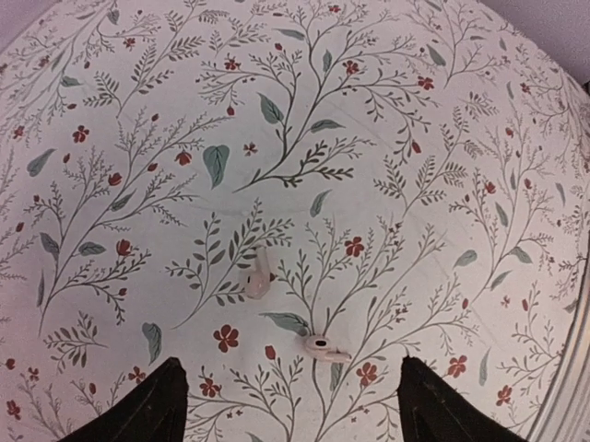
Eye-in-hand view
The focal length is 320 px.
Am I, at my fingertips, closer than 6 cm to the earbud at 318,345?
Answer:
No.
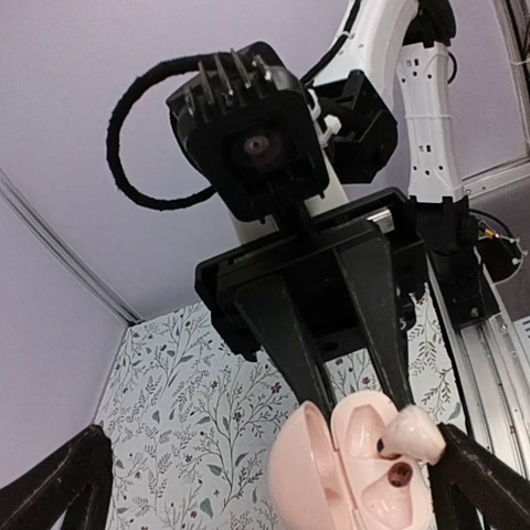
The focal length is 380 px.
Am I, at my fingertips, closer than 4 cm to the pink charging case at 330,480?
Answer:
Yes.
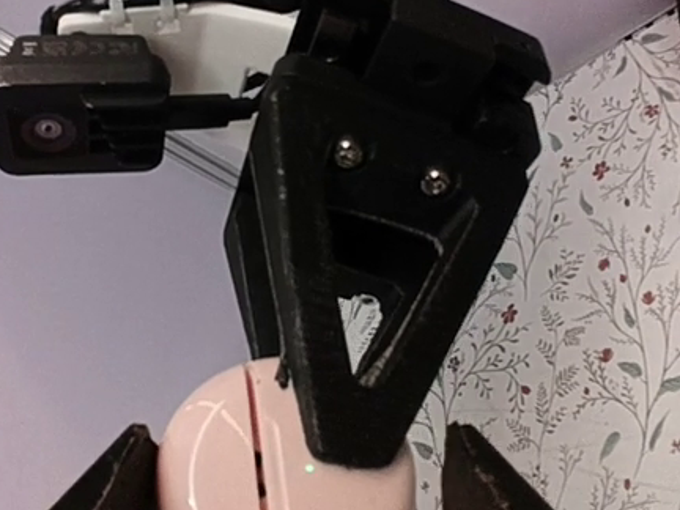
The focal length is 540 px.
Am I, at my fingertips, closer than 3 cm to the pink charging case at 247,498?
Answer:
Yes.
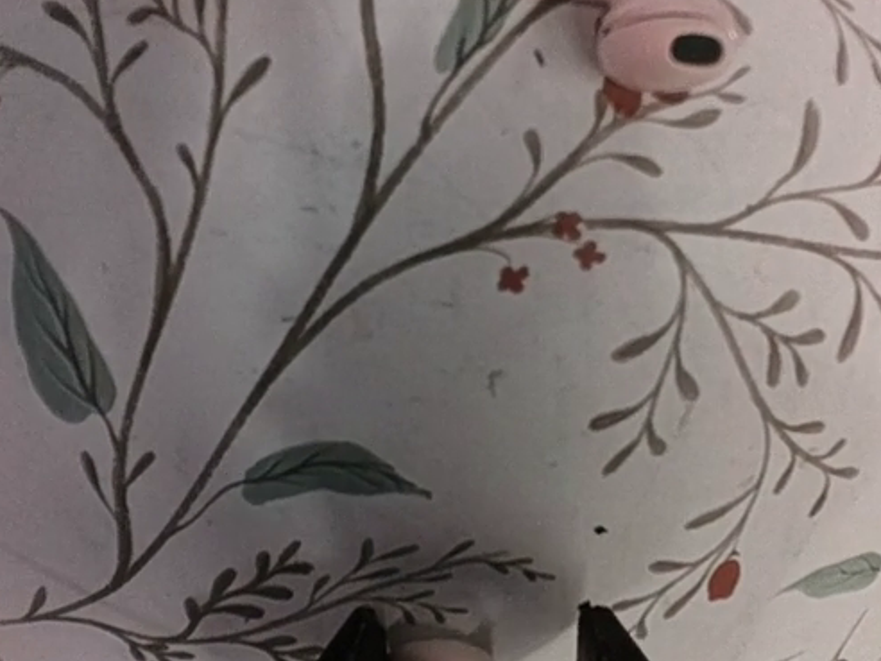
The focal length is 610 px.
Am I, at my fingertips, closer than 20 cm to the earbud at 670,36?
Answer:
Yes.
